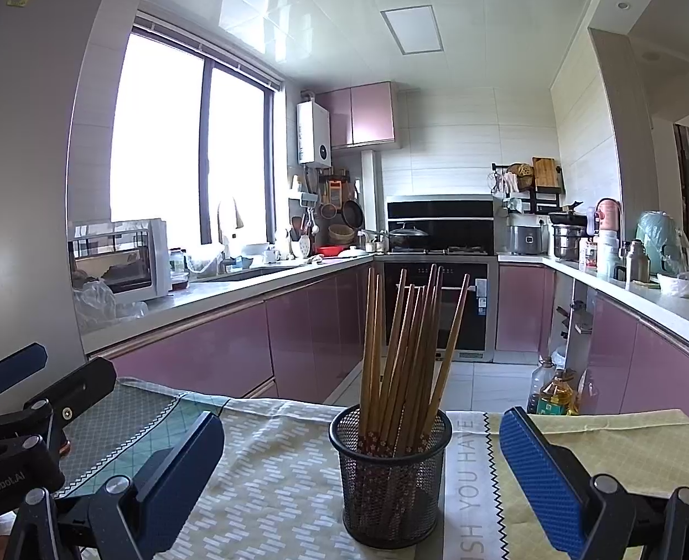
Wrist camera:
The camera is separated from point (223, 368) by 99 centimeters.
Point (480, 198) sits 252 centimeters from the camera.
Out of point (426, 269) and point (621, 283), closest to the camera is point (621, 283).
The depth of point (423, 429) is 23 centimeters.
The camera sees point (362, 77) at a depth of 243 centimeters.
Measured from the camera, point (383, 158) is 286 centimeters away.
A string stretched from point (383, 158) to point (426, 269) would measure 116 centimeters.
